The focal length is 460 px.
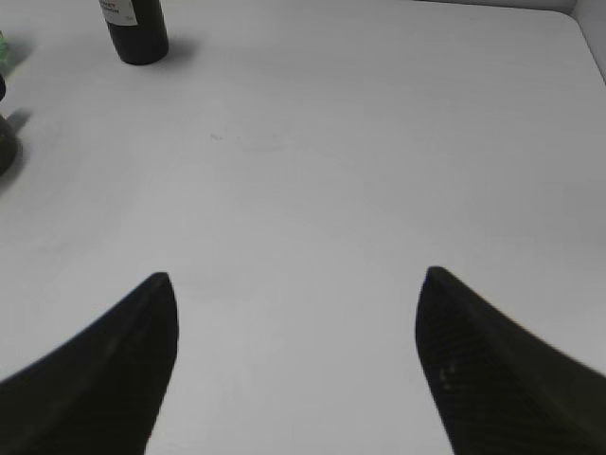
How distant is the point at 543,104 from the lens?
474 mm

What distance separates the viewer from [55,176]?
0.405m

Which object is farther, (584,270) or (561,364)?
(584,270)

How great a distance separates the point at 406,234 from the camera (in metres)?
0.371

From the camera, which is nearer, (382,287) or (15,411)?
(15,411)

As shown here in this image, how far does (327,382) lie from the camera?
11.74 inches

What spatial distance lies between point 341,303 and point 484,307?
240 millimetres

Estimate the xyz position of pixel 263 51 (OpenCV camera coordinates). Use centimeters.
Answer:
(-4.7, -17.9, 52.7)

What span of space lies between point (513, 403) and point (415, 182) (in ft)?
1.123

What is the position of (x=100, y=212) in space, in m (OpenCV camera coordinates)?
(-0.166, 0.002, 0.381)

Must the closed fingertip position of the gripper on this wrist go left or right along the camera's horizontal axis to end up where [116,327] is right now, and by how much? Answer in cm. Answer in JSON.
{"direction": "left", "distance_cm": 3.5}

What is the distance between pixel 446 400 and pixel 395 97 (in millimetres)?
413

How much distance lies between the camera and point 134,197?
0.391m

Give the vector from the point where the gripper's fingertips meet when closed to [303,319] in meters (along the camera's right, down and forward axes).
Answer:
(0.000, 0.051, 0.203)

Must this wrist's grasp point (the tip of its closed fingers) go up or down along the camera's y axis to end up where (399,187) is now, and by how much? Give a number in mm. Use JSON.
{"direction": "up", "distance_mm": 45}

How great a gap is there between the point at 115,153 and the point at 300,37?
255 millimetres

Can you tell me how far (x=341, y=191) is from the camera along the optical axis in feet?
1.310

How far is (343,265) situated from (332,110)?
182 mm

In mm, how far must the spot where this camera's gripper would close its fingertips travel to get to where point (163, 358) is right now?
35

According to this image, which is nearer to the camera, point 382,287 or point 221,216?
point 382,287

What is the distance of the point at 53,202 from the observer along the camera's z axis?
38.7 centimetres

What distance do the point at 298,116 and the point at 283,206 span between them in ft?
0.380

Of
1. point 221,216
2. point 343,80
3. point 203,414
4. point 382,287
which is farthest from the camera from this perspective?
point 343,80

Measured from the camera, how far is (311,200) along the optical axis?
393 mm

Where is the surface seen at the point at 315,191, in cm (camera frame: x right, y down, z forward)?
(0.9, -1.7, 39.9)

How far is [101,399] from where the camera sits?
0.254 feet

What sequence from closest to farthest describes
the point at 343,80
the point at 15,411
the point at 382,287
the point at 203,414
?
the point at 15,411
the point at 203,414
the point at 382,287
the point at 343,80
